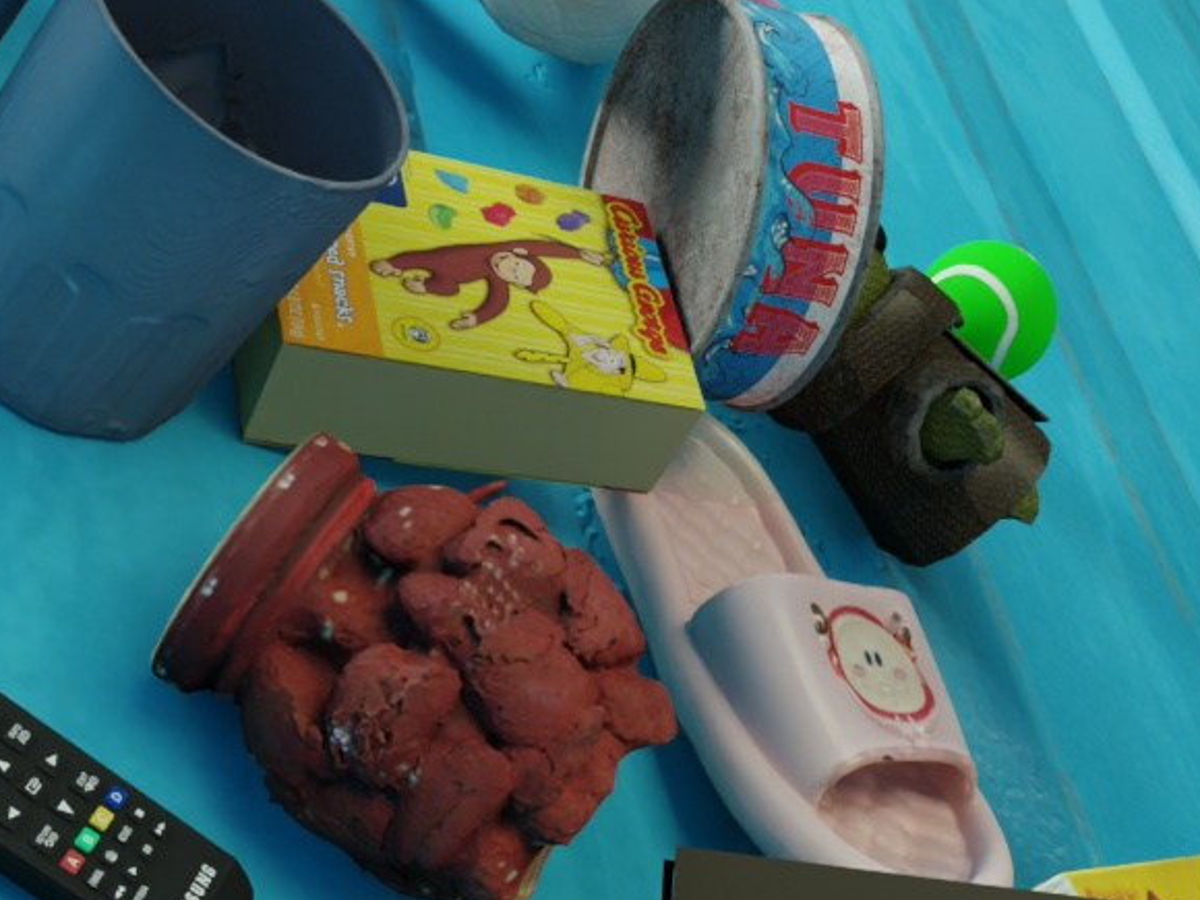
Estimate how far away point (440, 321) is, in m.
0.543
